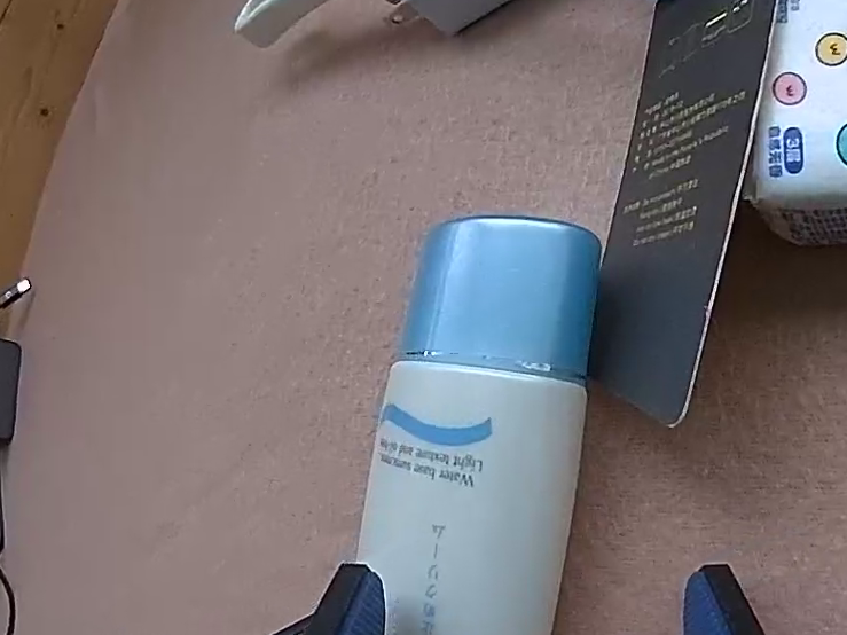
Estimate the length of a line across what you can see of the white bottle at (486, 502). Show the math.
Real span: about 3.9 cm
Edges: (368, 484), (571, 516)
Span in the image = sqrt((571 - 368)^2 + (516 - 484)^2) = 206 px
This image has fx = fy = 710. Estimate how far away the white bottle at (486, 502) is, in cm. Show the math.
Depth = focal length * real span / span in the image = 710 * 3.9 / 206 = 13.4 cm
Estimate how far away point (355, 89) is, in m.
0.21
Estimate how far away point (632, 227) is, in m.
0.13
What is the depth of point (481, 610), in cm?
12.2
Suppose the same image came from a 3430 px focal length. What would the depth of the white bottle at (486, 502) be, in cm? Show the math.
Depth = focal length * real span / span in the image = 3430 * 3.9 / 206 = 64.9 cm
